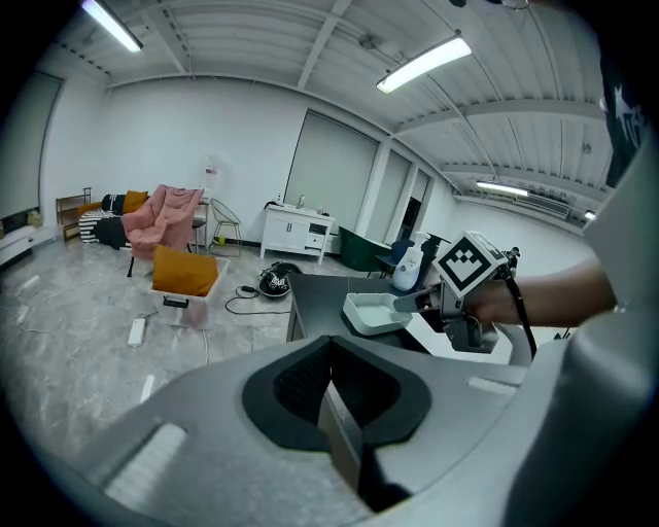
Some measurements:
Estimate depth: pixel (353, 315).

233 millimetres

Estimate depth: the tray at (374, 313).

272 millimetres

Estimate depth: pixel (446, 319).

176 millimetres

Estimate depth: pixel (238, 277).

1577 millimetres

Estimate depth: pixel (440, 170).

3051 millimetres

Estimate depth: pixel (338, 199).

2892 millimetres

